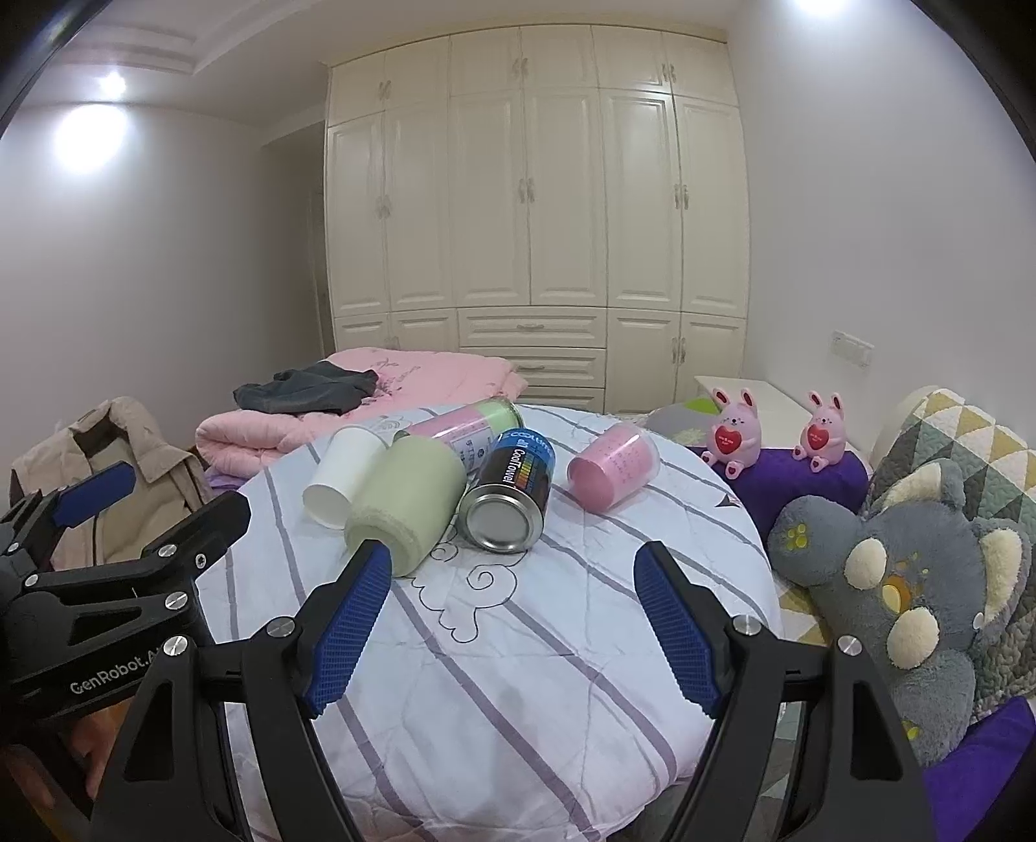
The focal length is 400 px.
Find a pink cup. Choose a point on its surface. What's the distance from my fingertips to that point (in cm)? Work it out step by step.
Where the fingertips would meet: at (515, 554), depth ≈ 12.9 cm
Pink cup: at (620, 460), depth ≈ 34.0 cm
Forward = object depth - fingertip depth = 34.0 - 12.9 = 21.1 cm
Right of the fingertips ≈ 9.4 cm
Down from the fingertips ≈ -2.3 cm
Straight-line distance = √(forward² + right² + down²) = √(21.1² + 9.4² + (-2.3)²) = 23.2 cm
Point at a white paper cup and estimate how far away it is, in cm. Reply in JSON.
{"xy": [354, 451], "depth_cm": 35.2}
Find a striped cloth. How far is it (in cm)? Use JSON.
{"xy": [512, 703], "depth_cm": 18.0}
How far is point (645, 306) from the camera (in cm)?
190.1
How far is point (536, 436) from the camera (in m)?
0.369
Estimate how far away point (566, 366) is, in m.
2.106
